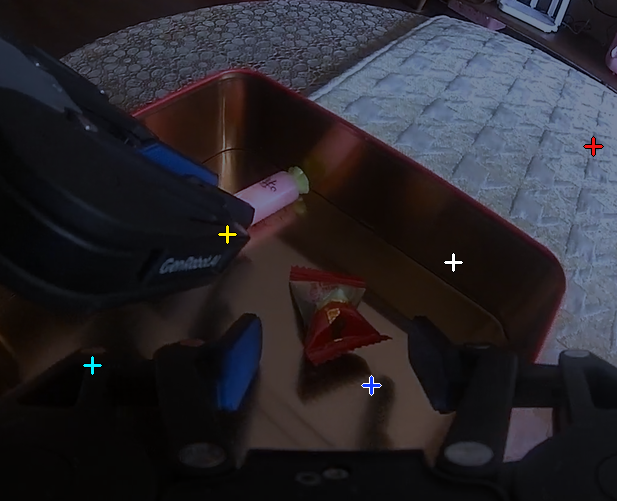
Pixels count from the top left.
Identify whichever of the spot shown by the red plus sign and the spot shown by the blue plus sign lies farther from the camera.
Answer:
The spot shown by the red plus sign
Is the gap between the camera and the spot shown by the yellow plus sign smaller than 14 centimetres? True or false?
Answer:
True
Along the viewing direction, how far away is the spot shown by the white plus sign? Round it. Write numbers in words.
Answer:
Twenty centimetres
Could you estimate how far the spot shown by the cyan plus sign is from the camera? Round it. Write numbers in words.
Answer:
Eight centimetres
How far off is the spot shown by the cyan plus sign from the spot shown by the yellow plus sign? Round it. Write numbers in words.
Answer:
Five centimetres
